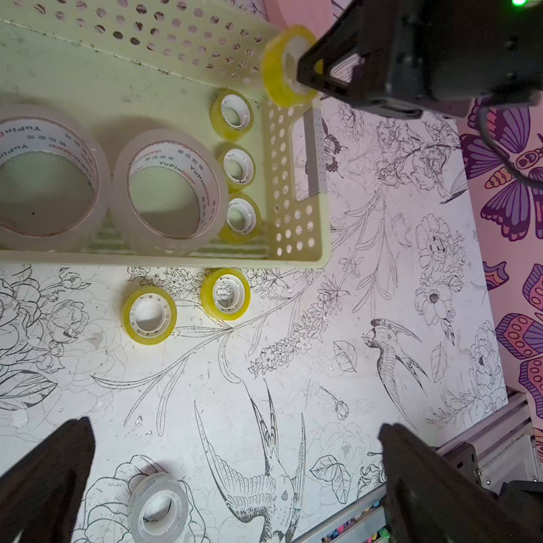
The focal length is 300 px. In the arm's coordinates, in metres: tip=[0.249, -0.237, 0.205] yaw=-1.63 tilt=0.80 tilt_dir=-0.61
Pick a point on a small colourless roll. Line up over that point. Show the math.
Small colourless roll: pixel (158, 510)
Where the gripper would land: (130, 368)
Gap right in the image ≈ 0.031 m
Gap up in the image ≈ -0.111 m
Image right, in the arm's axes = (cos(yaw), sin(yaw)) = (cos(-1.63), sin(-1.63)) = (-0.059, -0.998)
Image up, in the arm's axes = (-sin(yaw), cos(yaw)) = (0.998, -0.059)
Move = gap right · image right + gap up · image up = 0.031 · (-0.059, -0.998) + (-0.111) · (0.998, -0.059) = (-0.113, -0.024) m
Goal = tip + move = (0.249, -0.237) + (-0.113, -0.024) = (0.136, -0.261) m
Distance to move = √((-0.113)² + (-0.024)²) = 0.116 m
Lined up to begin with (within 0.02 m)? 0.116 ≥ 0.02, so no
